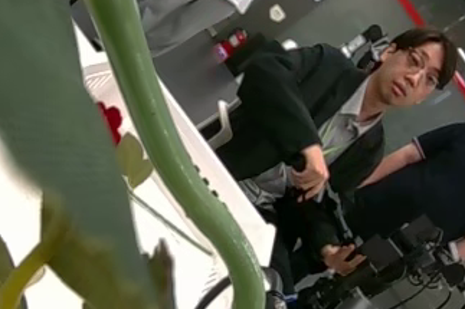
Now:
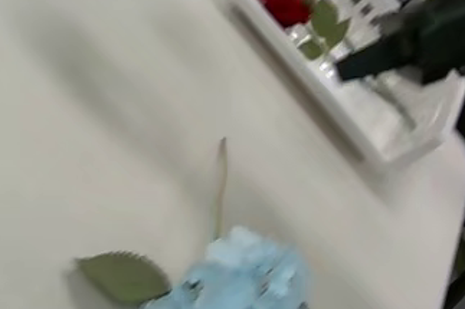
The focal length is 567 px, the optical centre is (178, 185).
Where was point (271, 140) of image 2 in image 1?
[53, 308]
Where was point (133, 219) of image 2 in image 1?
out of view
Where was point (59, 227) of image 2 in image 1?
out of view
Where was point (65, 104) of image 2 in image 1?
out of view
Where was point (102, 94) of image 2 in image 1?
out of view
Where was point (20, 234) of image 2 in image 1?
out of view
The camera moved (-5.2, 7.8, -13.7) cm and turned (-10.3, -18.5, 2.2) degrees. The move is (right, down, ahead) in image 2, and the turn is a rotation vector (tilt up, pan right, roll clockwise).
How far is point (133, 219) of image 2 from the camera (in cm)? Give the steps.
Match in image 1: out of view, so can't triangulate
Depth by eye ~ 52.0 cm
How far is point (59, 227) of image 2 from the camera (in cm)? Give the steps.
Match in image 1: out of view, so can't triangulate
Depth by eye ~ 46.8 cm
